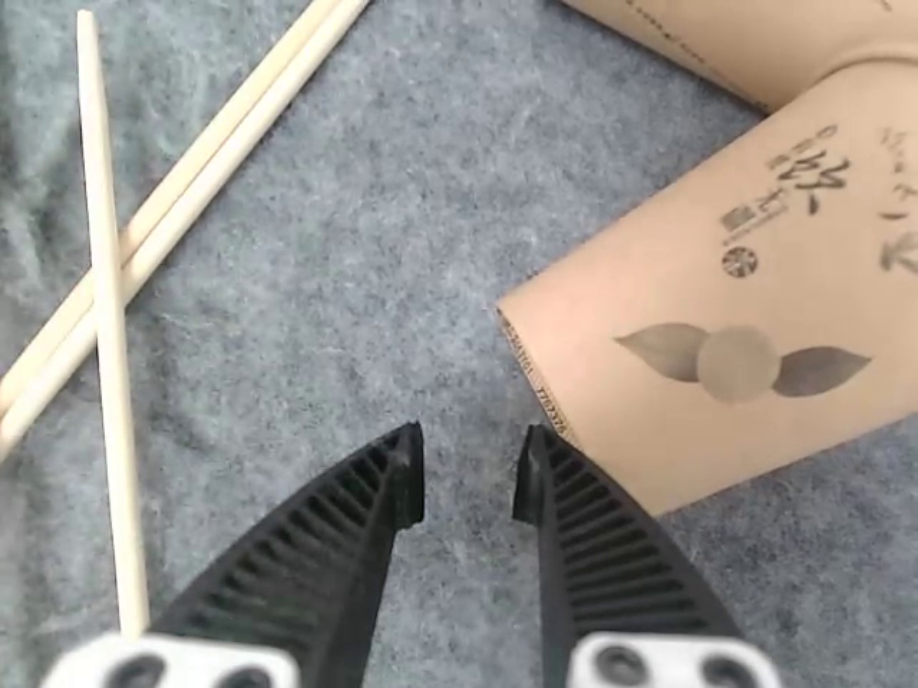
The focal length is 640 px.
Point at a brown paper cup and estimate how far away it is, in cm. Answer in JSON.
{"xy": [727, 336], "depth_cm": 10.9}
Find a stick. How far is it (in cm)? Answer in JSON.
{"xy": [93, 111], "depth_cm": 16.0}
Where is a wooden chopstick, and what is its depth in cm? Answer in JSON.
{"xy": [215, 135], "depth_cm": 16.4}
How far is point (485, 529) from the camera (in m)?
0.15
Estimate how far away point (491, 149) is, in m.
0.17
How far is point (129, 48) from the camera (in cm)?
17.0
